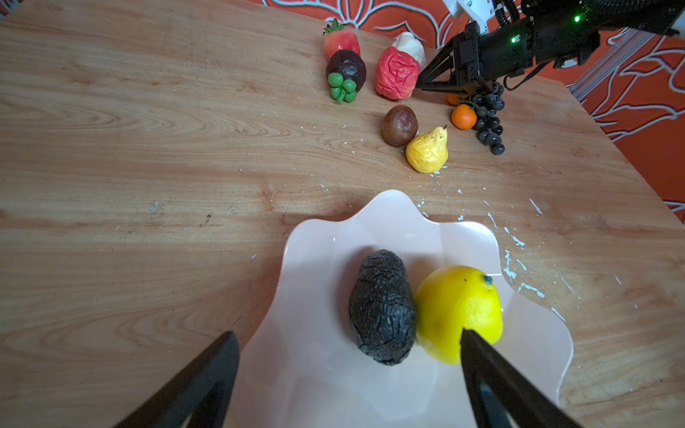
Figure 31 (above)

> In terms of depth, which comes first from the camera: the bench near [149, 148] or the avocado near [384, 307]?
The avocado
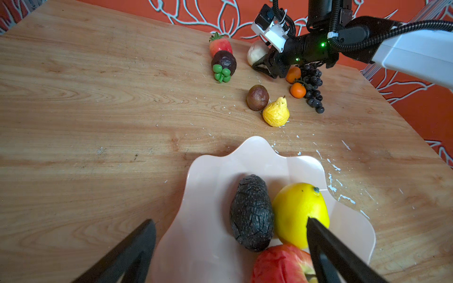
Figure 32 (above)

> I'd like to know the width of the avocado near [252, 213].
2.0 inches
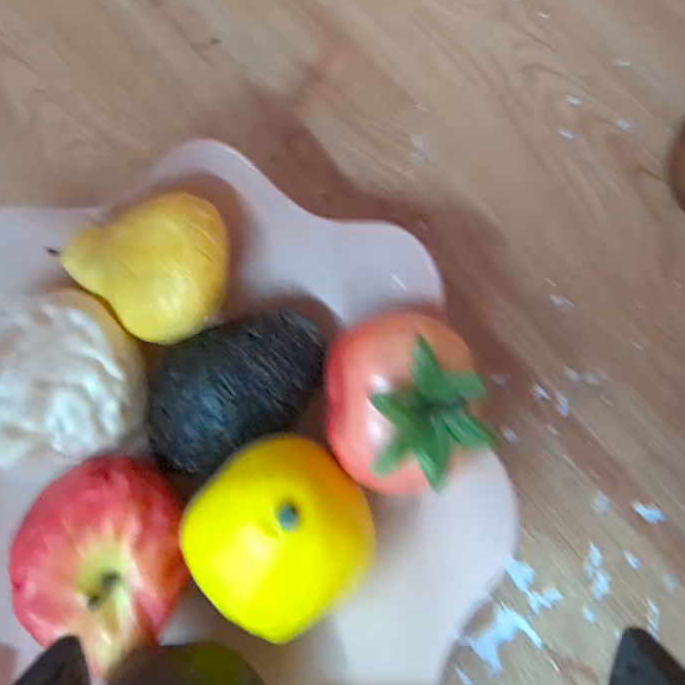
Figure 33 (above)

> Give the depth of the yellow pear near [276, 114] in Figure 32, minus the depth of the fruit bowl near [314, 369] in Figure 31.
5.8 inches
